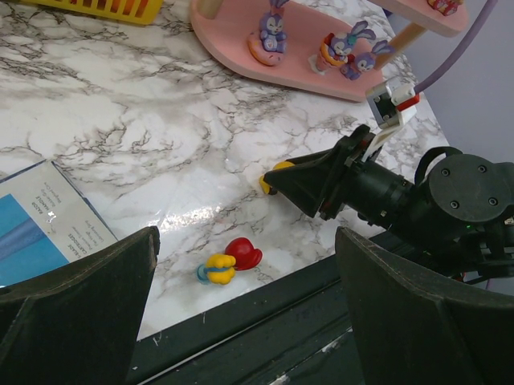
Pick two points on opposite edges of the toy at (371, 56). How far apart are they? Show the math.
Real span ≈ 8.2 cm
Opposite edges: (345, 75), (387, 45)
Apparent span = √((387 - 345)² + (75 - 45)²) = 52 px
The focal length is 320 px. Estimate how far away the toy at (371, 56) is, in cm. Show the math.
Depth = focal length × real span / apparent span = 320 × 8.2 / 52 = 50.5 cm
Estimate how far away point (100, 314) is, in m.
0.097
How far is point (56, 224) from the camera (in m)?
0.269
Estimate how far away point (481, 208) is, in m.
0.232
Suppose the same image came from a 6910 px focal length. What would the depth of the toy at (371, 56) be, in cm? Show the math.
Depth = focal length × real span / apparent span = 6910 × 8.2 / 52 = 1089.7 cm
